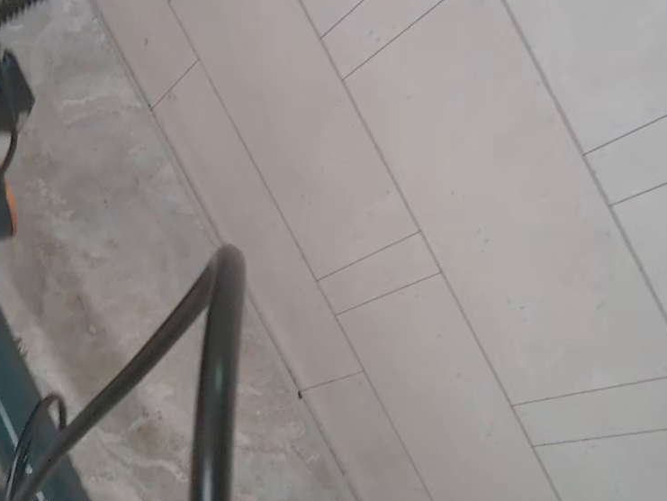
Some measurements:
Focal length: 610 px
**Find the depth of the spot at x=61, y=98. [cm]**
54.6 centimetres

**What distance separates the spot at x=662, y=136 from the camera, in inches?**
17.2 inches

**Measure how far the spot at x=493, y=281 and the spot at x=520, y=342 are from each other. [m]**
0.052 metres

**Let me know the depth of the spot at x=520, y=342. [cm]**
53.3 centimetres

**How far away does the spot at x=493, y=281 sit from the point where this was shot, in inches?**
20.7 inches

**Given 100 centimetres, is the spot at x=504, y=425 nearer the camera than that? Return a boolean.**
True

